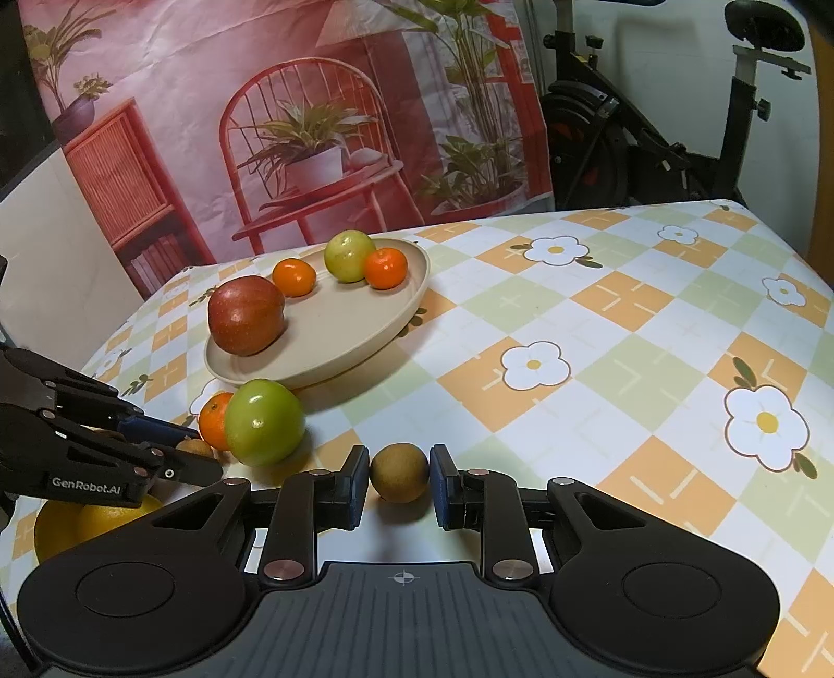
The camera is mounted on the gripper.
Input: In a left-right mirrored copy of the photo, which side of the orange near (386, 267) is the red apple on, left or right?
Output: right
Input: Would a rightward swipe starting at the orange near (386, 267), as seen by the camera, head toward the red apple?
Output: no
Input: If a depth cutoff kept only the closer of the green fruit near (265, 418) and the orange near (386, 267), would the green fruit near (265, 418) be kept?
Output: yes
